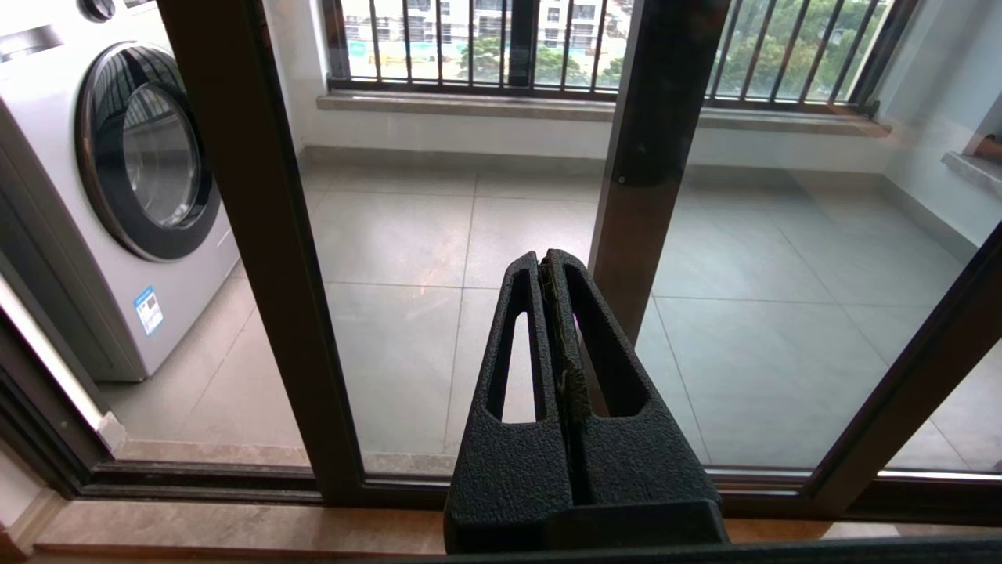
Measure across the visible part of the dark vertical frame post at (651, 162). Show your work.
Real size ≈ 9.1 cm
Opposite edges: (608, 151), (682, 171)
Size in the image = √((682 − 608)² + (171 − 151)²) = 77 px
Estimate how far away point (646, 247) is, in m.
0.653
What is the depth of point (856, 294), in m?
0.685
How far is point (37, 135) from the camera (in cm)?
87.2
